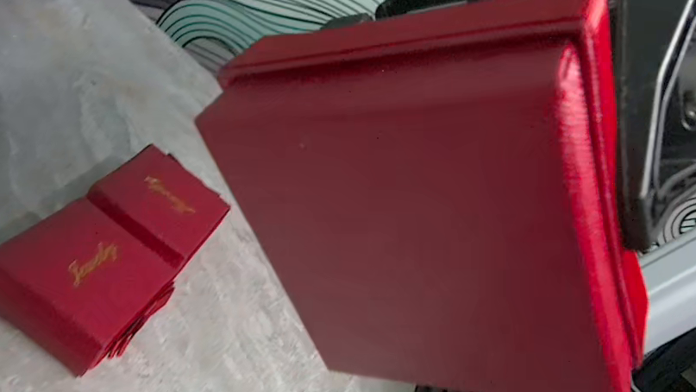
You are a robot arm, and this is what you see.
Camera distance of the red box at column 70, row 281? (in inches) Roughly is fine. 14 inches.
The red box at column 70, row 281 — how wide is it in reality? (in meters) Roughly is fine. 0.09 meters.
